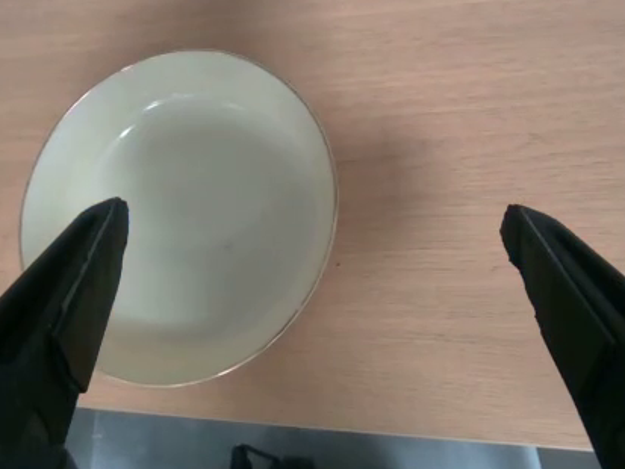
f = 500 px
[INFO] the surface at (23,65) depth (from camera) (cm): 28
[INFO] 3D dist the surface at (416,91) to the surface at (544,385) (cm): 14
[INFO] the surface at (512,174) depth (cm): 22
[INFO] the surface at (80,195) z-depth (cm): 23
